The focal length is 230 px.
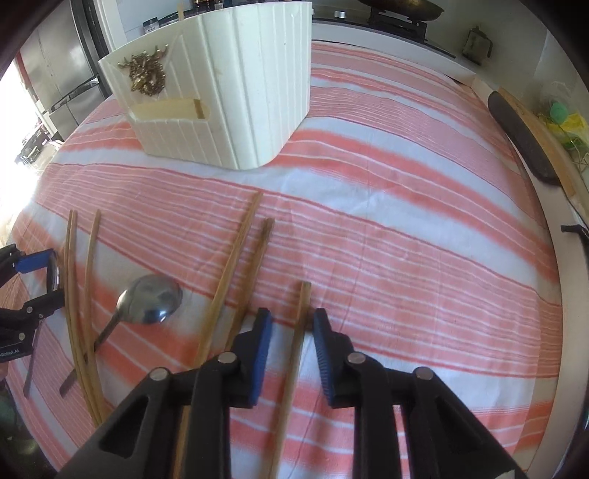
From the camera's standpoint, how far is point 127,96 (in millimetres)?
113

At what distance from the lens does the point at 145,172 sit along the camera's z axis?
0.571ft

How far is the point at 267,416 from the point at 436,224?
0.17m

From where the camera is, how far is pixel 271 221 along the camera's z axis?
14.7 cm

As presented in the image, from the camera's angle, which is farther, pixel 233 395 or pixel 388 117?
pixel 388 117

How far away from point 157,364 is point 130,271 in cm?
7.1

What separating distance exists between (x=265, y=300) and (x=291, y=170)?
0.325ft

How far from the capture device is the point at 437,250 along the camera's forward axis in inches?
5.38

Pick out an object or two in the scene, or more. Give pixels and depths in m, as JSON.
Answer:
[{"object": "single bamboo chopstick", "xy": [295, 354], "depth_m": 0.115}, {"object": "smaller grey steel spoon", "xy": [151, 300], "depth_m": 0.115}]

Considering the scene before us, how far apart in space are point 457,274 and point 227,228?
0.16m

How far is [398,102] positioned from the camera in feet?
0.70

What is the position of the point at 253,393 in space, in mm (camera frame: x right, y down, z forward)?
(-13, 46, 65)

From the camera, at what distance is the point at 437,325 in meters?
0.12

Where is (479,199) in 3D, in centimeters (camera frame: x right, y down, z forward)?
(18.1, -5.2, 15.5)

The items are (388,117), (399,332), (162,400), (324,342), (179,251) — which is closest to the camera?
(162,400)

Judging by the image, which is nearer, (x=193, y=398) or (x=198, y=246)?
(x=193, y=398)

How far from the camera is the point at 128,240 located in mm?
145

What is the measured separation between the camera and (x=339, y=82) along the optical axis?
0.23 m
